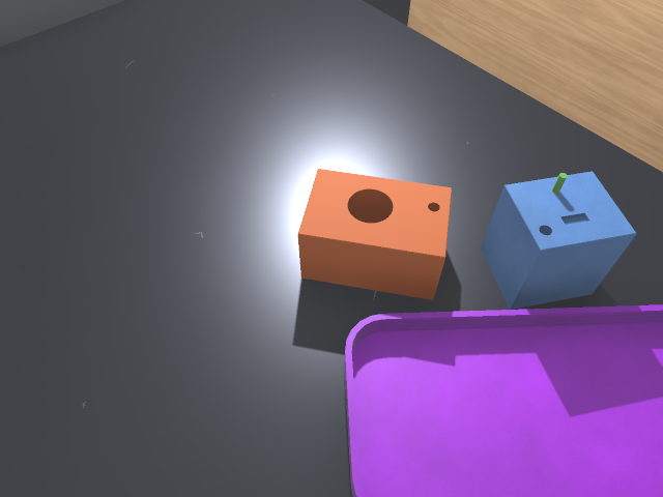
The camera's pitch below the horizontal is 53°.
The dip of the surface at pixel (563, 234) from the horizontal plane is 0°.
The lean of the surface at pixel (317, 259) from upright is 0°.
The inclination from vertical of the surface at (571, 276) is 0°.
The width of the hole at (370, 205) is 3 centimetres.
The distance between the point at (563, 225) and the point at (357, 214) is 14 centimetres.
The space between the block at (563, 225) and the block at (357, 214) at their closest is 3 centimetres.
